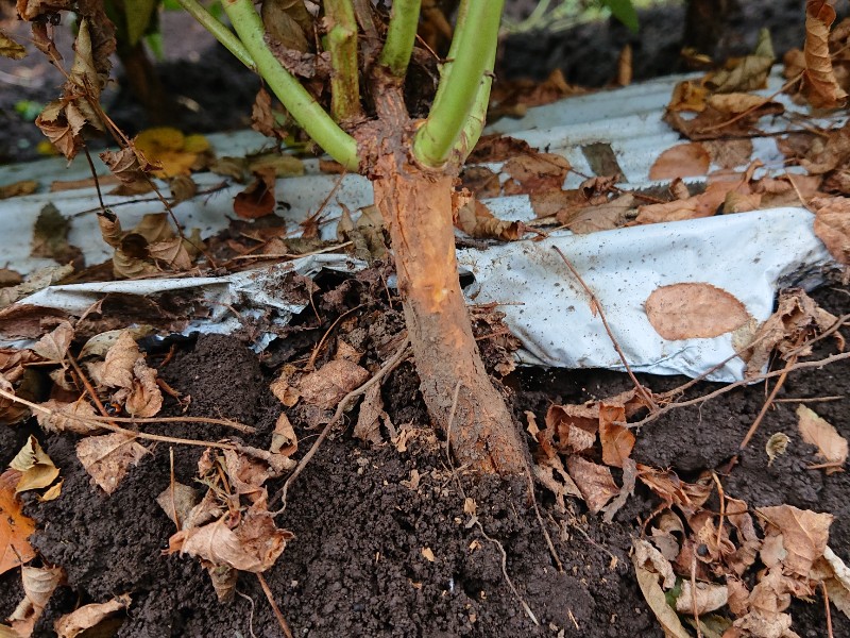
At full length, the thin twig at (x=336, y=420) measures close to 4.6 in.
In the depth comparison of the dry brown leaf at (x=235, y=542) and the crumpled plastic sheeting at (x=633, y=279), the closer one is the dry brown leaf.
